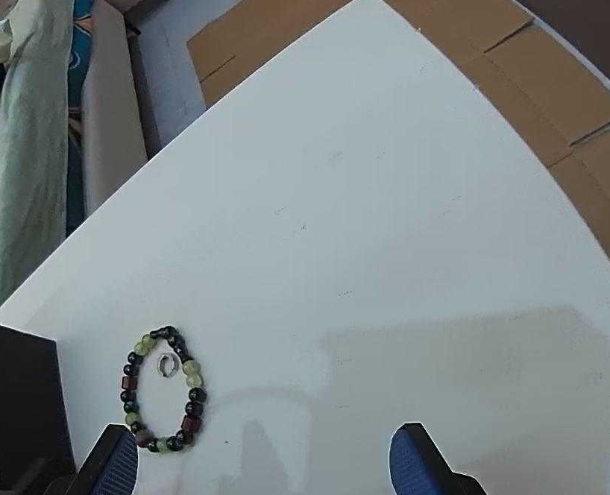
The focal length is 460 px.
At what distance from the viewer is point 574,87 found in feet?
2.019

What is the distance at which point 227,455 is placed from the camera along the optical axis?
19.1 centimetres

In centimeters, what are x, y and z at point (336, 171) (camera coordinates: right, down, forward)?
(1.5, -3.6, 21.6)

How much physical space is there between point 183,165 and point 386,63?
13.8 cm

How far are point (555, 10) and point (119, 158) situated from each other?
32.51 inches

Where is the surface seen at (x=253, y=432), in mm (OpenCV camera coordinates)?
(-22, 80, 189)

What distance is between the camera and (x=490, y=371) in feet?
0.487

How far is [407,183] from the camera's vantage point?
7.62 inches

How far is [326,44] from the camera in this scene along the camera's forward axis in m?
0.253

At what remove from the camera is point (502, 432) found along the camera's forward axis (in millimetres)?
138

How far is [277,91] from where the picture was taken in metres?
0.259

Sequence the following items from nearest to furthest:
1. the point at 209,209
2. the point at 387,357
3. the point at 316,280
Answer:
the point at 387,357 → the point at 316,280 → the point at 209,209

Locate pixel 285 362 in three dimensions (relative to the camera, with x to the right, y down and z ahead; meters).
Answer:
(-0.008, 0.049, 0.193)

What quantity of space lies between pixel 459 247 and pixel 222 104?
18.2cm

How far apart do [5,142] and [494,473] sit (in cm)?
71.5

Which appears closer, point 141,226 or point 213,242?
point 213,242

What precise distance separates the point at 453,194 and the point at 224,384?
0.436ft

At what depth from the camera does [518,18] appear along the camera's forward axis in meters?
0.710

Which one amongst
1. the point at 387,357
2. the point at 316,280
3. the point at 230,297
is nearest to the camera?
the point at 387,357

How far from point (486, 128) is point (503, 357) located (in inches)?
3.74

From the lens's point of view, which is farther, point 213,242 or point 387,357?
point 213,242

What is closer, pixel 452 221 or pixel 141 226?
pixel 452 221

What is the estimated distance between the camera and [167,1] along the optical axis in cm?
144.9
